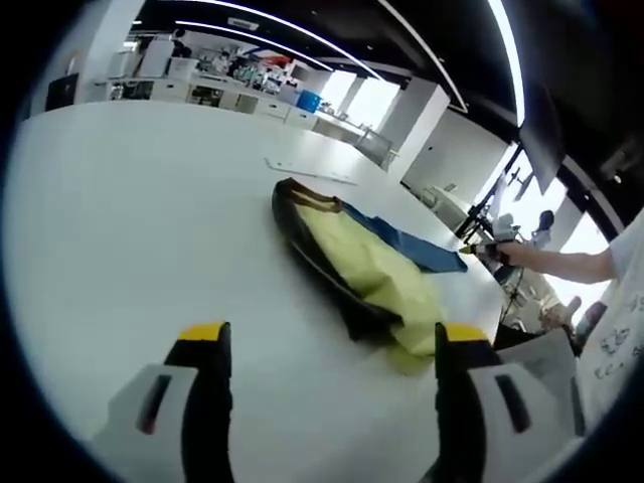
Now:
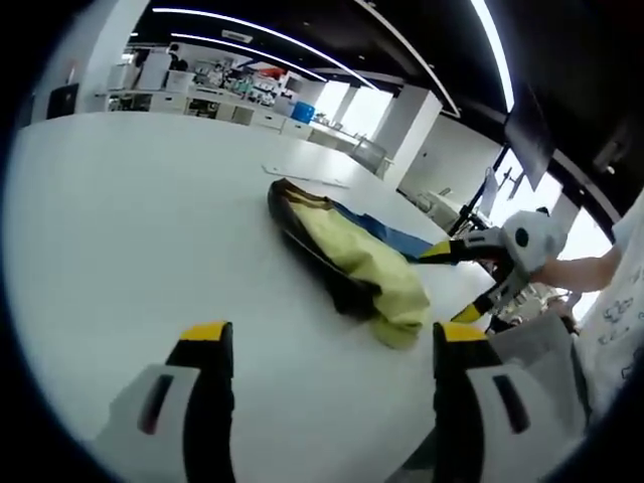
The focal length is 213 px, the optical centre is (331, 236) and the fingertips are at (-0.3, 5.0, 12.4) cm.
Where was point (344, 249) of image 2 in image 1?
[359, 267]
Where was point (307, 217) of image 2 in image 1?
[316, 224]
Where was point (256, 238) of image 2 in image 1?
[259, 243]
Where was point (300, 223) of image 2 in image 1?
[309, 233]
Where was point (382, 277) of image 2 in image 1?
[402, 303]
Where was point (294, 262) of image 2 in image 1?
[301, 273]
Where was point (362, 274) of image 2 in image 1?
[381, 299]
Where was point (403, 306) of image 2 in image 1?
[421, 334]
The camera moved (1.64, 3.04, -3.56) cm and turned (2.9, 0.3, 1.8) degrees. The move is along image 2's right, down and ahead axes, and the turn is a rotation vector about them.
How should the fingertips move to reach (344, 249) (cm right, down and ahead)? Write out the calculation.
In image 1: (359, 267)
Lens distortion: small
With the camera's turn undone = (359, 267) rotated by (-2.9, -0.3, -1.8) degrees = (359, 277)
Parallax in y = 277 - 249 = 28 px
Pixels from centre = 277 - 236 = 41 px
Depth = (focal length × move down - pixels from centre × move ahead) / parallax = (213 × 3.04 - 41 × (-3.56)) / 28 = (647.52 - (-145.96)) / 28 = 793.48 / 28 = 28.3 cm
Right of the camera = (x - centre x) × depth / focal length = (344 - 331) × 28.3 / 213 = 1.7 cm
Down from the camera = (y - centre y) × depth / focal length = (249 - 236) × 28.3 / 213 = 1.7 cm
Offset = (right, down, depth) - fingertips = (1.7, 1.7, 28.3) - (-0.3, 5.0, 12.4) = (2.0, -3.3, 15.9) cm
Is that point where the fingertips would close? no
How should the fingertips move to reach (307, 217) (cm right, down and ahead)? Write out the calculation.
In image 1: (316, 224)
Lens distortion: small
With the camera's turn undone = (316, 224) rotated by (-2.9, -0.3, -1.8) degrees = (315, 235)
Parallax in y = 235 - 217 = 18 px
Pixels from centre = 235 - 236 = -1 px
Depth = (focal length × move down - pixels from centre × move ahead) / parallax = (213 × 3.04 - (-1) × (-3.56)) / 18 = (647.52 - 3.56) / 18 = 643.96 / 18 = 35.8 cm
Right of the camera = (x - centre x) × depth / focal length = (307 - 331) × 35.8 / 213 = -4.0 cm
Down from the camera = (y - centre y) × depth / focal length = (217 - 236) × 35.8 / 213 = -3.2 cm
Offset = (right, down, depth) - fingertips = (-4.0, -3.2, 35.8) - (-0.3, 5.0, 12.4) = (-3.7, -8.2, 23.4) cm
Is that point where the fingertips would close? no
